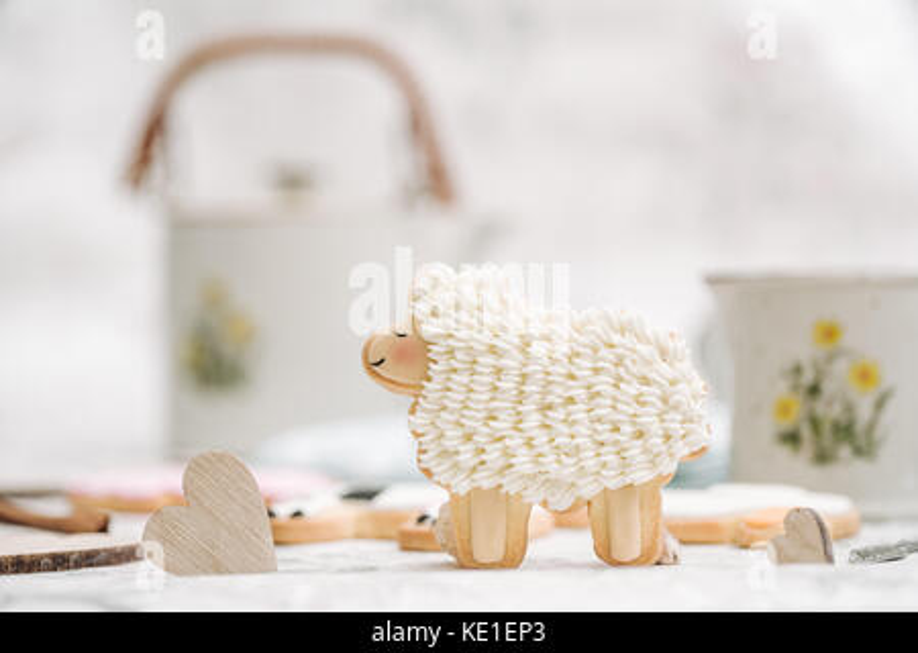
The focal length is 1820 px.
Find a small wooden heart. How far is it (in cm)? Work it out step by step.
Location: (213, 523)
Endpoints: (166, 570), (256, 482)
Span in pixels = √((256 - 166)² + (570 - 482)²) = 126 px
Actual span ≈ 3.3 cm
Depth = focal length × actual span / span in pixels = 1820 × 3.3 / 126 = 47.7 cm
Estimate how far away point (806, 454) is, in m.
0.598
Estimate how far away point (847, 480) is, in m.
0.595
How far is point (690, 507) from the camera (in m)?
0.556
